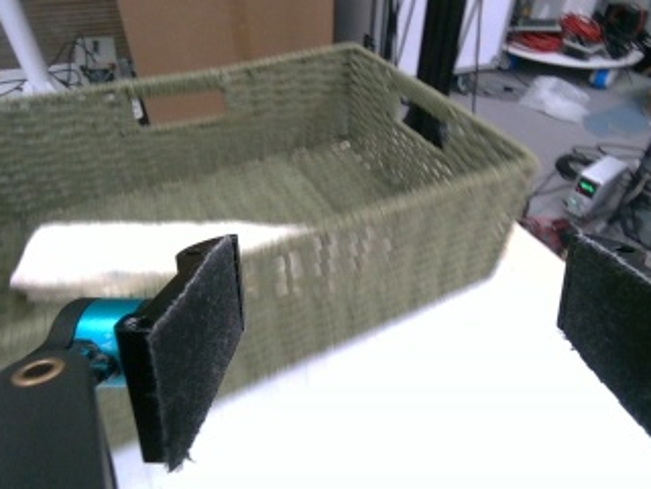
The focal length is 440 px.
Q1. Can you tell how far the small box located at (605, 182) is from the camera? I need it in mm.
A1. Roughly 1367mm.

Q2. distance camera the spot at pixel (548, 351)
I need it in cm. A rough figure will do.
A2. Roughly 32cm.

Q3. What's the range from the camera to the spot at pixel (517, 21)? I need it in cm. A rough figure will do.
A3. I'd estimate 239cm.

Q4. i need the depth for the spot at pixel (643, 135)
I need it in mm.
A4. I'd say 1951mm.

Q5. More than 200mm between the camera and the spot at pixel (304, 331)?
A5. Yes.

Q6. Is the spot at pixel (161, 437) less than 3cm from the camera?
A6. No.

